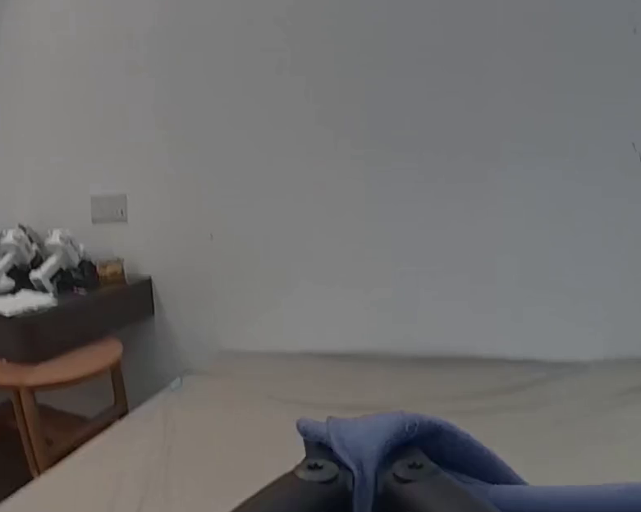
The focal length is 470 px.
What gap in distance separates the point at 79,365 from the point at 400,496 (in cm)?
126.5

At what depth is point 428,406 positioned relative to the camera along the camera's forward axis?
1099 mm

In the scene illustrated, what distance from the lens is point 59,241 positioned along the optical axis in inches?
52.92

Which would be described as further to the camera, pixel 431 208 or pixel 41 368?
pixel 431 208

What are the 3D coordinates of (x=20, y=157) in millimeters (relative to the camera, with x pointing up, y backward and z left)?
(411, -1742, 1311)

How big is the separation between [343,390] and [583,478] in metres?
0.654

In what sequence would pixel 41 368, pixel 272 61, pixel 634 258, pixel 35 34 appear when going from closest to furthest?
pixel 41 368 → pixel 634 258 → pixel 272 61 → pixel 35 34

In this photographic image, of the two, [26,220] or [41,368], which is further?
[26,220]

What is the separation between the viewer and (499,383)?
1178 mm

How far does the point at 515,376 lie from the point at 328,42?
45.33 inches

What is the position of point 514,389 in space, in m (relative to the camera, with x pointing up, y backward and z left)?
(-0.361, -1.137, -0.508)

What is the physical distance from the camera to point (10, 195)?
178.9 cm

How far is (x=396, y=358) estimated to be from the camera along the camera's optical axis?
141.3 cm

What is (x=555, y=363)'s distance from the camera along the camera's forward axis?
1266mm

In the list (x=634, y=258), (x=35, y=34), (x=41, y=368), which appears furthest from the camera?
(x=35, y=34)

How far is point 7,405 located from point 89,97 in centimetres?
147.6

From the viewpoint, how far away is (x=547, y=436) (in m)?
0.892

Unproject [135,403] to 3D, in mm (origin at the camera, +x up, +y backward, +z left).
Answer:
(-588, -1727, 744)

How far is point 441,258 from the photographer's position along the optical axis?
1358 mm

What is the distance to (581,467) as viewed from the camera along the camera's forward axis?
755mm

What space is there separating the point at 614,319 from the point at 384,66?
1.062m

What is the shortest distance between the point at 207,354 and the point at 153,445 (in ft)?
2.179

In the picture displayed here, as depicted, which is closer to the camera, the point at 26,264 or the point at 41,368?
the point at 41,368
